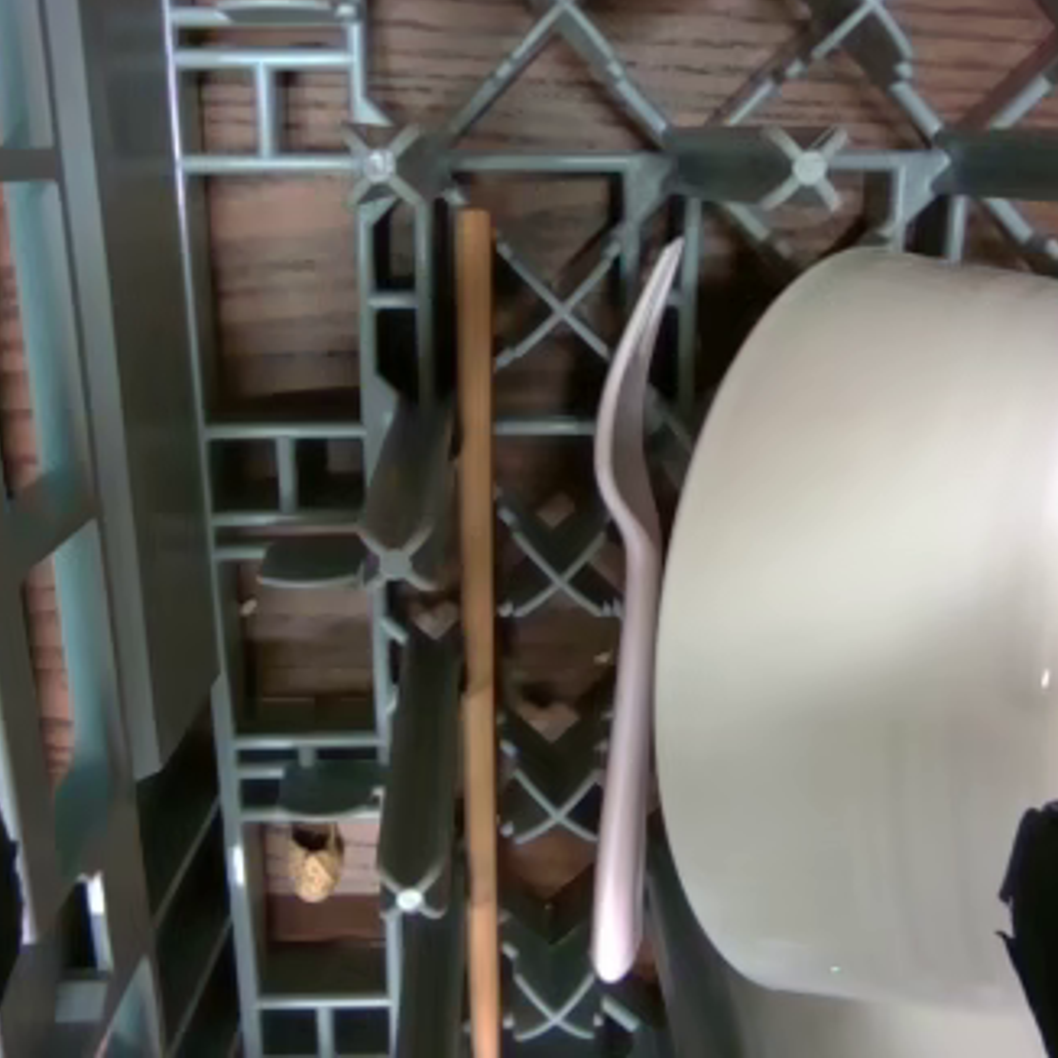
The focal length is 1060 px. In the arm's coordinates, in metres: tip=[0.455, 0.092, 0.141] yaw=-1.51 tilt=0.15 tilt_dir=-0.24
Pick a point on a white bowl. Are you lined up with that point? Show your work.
White bowl: at (965, 598)
Where the gripper would land: (489, 475)
Error right in the image ~ 0.052 m
Error up in the image ~ 0.013 m (measured parallel to the ground, though from here the point appears below the landing spot)
Image right, in the arm's axes = (cos(yaw), sin(yaw)) = (cos(-1.51), sin(-1.51)) = (0.061, -0.998)
Image up, in the arm's axes = (-sin(yaw), cos(yaw)) = (0.998, 0.061)
Move = error right * image right + error up * image up = 0.052 * (0.061, -0.998) + 0.013 * (0.998, 0.061) = (0.016, -0.051) m
Target = tip + move = (0.455, 0.092) + (0.016, -0.051) = (0.471, 0.041) m
Length of the move = sqrt(0.016**2 + (-0.051)**2) = 0.053 m
Lined up (within 0.02 m)? 0.053 >= 0.02, so no
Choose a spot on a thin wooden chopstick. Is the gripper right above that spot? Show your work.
Thin wooden chopstick: at (475, 228)
Where the gripper would land: (489, 475)
Error right in the image ~ -0.003 m
Error up in the image ~ 0.047 m
Image right, in the arm's axes = (cos(yaw), sin(yaw)) = (cos(-1.51), sin(-1.51)) = (0.061, -0.998)
Image up, in the arm's axes = (-sin(yaw), cos(yaw)) = (0.998, 0.061)
Move = error right * image right + error up * image up = -0.003 * (0.061, -0.998) + 0.047 * (0.998, 0.061) = (0.047, 0.006) m
Target = tip + move = (0.455, 0.092) + (0.047, 0.006) = (0.502, 0.098) m
Length of the move = sqrt(0.047**2 + 0.006**2) = 0.047 m
Lined up (within 0.02 m)? 0.047 >= 0.02, so no
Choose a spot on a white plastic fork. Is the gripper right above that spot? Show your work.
White plastic fork: at (621, 423)
Where the gripper would land: (489, 475)
Error right in the image ~ 0.024 m
Error up in the image ~ 0.013 m
Image right, in the arm's axes = (cos(yaw), sin(yaw)) = (cos(-1.51), sin(-1.51)) = (0.061, -0.998)
Image up, in the arm's axes = (-sin(yaw), cos(yaw)) = (0.998, 0.061)
Move = error right * image right + error up * image up = 0.024 * (0.061, -0.998) + 0.013 * (0.998, 0.061) = (0.014, -0.023) m
Target = tip + move = (0.455, 0.092) + (0.014, -0.023) = (0.469, 0.069) m
Length of the move = sqrt(0.014**2 + (-0.023)**2) = 0.027 m
Lined up (within 0.02 m)? 0.027 >= 0.02, so no
